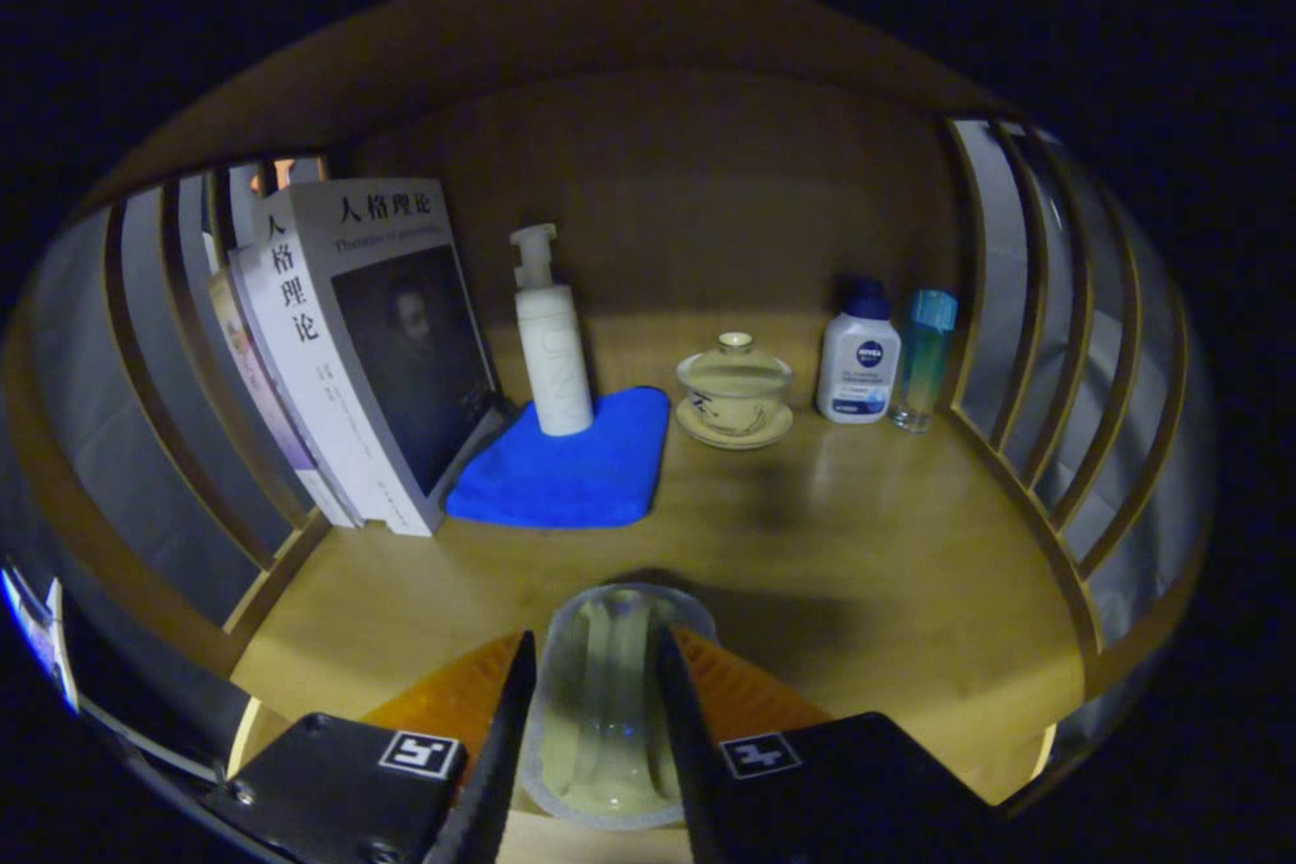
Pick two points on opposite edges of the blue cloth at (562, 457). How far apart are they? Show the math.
Actual span ~ 12.6 cm
Edge pixels: (475, 457), (660, 457)
Span in the image = 660 - 475 = 185 px
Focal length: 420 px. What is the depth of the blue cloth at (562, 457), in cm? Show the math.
Depth = focal length * actual span / span in the image = 420 * 12.6 / 185 = 28.6 cm
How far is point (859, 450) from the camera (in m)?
0.273
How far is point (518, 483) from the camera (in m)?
0.263
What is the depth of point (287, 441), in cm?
22.2
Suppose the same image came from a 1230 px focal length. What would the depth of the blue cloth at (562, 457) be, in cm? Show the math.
Depth = focal length * actual span / span in the image = 1230 * 12.6 / 185 = 83.8 cm
